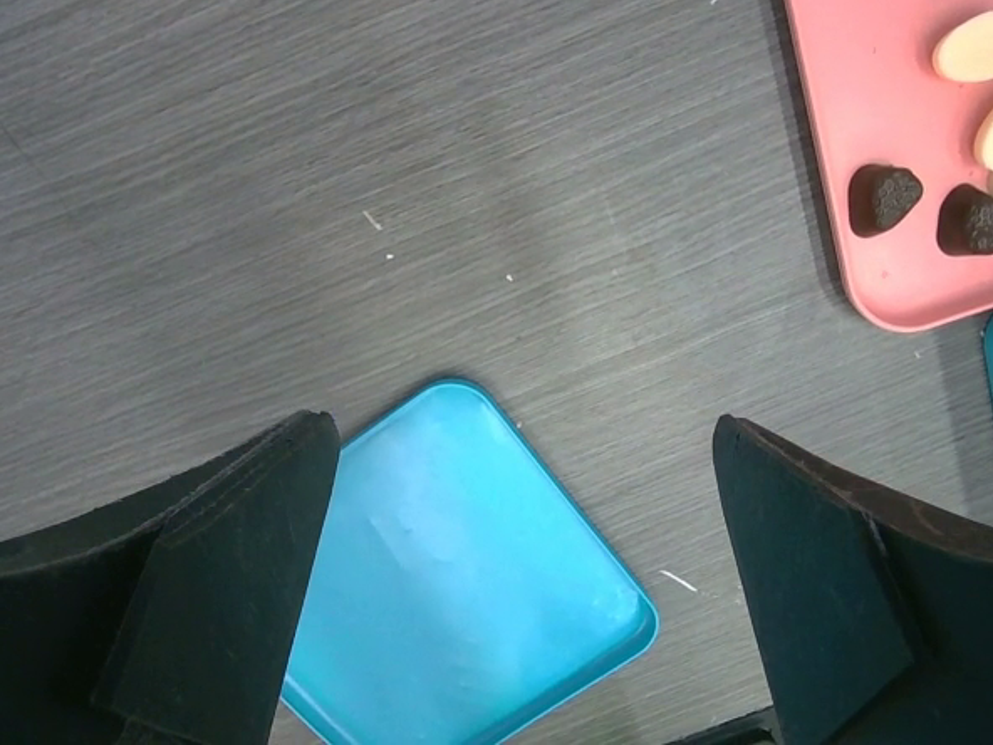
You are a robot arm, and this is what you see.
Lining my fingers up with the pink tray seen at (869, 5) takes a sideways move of 15.0cm to the right.
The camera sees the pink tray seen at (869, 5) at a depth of 28.5cm.
